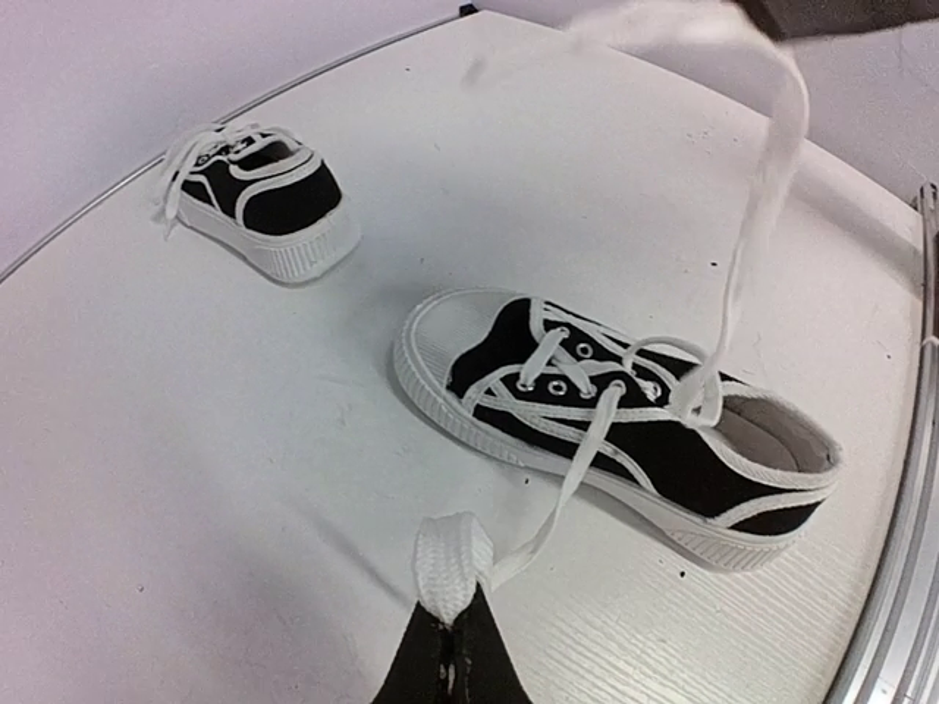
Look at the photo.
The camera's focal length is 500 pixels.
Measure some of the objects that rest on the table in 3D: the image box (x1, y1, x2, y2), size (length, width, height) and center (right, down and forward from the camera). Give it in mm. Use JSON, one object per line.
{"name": "black and white sneaker", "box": [395, 289, 841, 571], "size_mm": [223, 80, 81], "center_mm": [67, 29, 239]}

